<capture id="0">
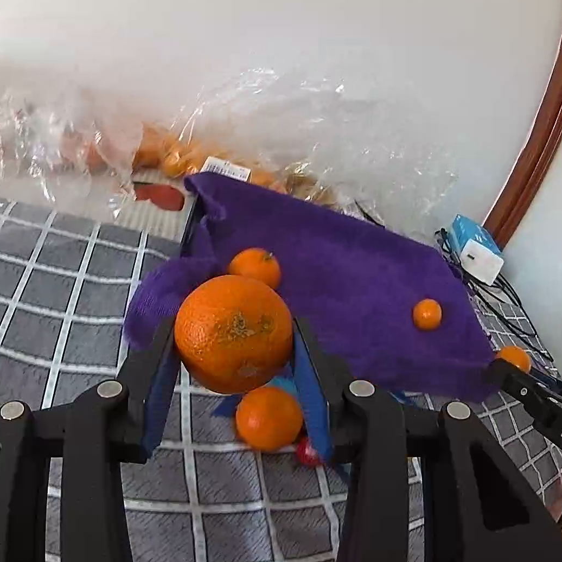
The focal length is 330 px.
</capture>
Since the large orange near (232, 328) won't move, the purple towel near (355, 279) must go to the left in the image to meet it.
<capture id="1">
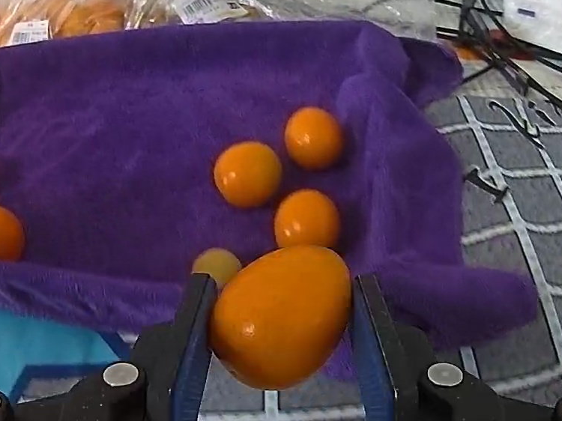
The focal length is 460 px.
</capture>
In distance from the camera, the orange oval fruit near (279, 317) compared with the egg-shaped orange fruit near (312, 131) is closer.
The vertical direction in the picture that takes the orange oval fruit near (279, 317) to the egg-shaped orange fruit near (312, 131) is up.
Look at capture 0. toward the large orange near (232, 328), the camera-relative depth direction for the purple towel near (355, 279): closer
